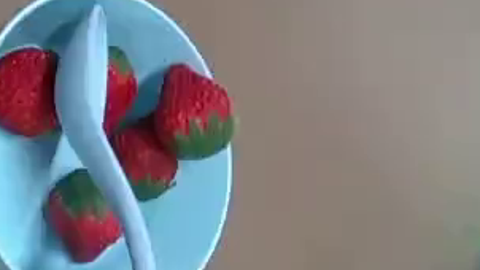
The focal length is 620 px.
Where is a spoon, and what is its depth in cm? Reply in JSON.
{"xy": [81, 80], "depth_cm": 20.8}
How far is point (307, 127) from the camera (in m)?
0.382
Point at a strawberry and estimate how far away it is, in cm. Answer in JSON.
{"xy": [194, 123], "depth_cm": 23.4}
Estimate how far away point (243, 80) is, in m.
0.341
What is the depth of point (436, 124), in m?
0.507
